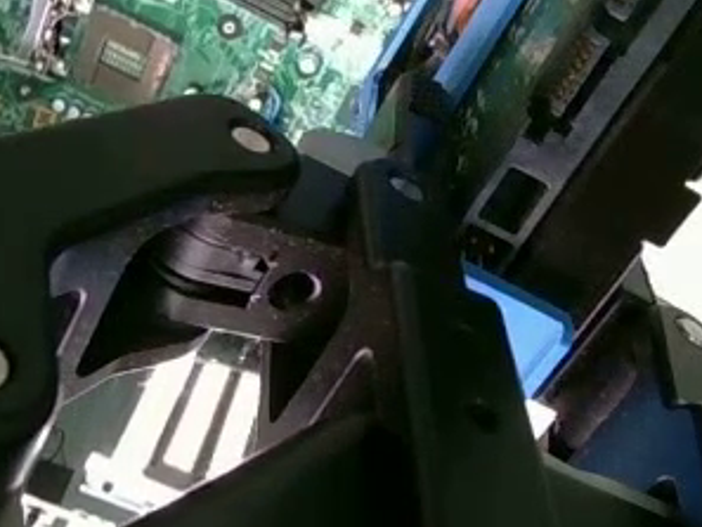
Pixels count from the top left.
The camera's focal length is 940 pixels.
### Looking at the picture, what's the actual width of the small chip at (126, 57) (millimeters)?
41 mm

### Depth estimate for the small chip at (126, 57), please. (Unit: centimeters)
43.3 cm

